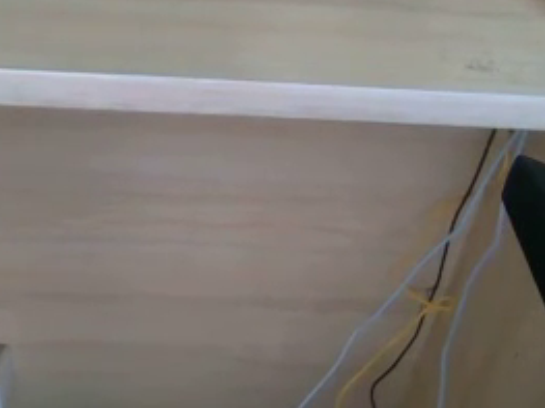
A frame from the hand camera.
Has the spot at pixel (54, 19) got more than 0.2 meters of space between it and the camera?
yes

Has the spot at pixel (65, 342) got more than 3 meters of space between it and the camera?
no

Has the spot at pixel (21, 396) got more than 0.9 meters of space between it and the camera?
yes

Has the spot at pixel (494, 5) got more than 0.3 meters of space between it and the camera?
yes

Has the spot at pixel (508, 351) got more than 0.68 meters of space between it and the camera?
yes

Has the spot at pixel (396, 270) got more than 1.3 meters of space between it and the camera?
no

